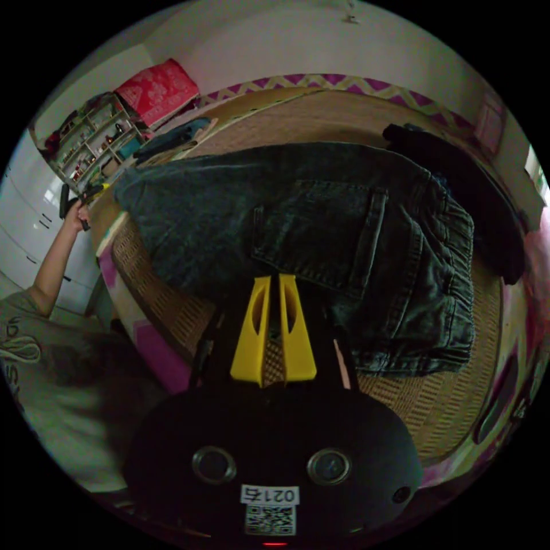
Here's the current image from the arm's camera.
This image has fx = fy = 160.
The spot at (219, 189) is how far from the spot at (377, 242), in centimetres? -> 32.3 cm.
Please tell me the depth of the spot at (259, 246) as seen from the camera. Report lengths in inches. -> 9.5 in.
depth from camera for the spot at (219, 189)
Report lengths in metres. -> 0.310 m.
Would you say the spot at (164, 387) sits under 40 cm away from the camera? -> Yes.
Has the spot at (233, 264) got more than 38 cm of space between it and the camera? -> No.
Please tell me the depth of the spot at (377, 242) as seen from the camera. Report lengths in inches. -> 7.0 in.
